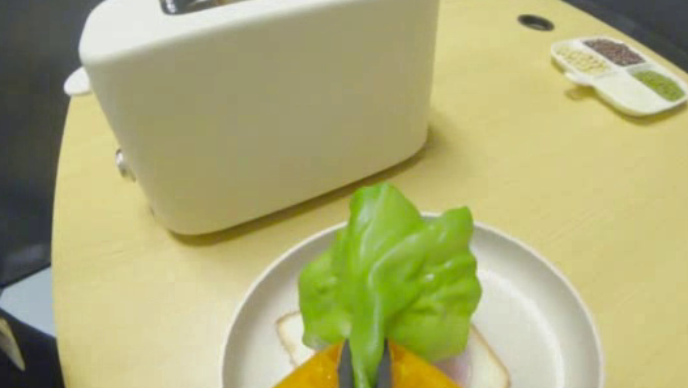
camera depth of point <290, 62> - 21.2 cm
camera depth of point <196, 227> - 27.7 cm
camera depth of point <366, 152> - 29.2 cm
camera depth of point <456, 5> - 56.4 cm
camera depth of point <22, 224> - 87.6 cm
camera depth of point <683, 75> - 44.4 cm
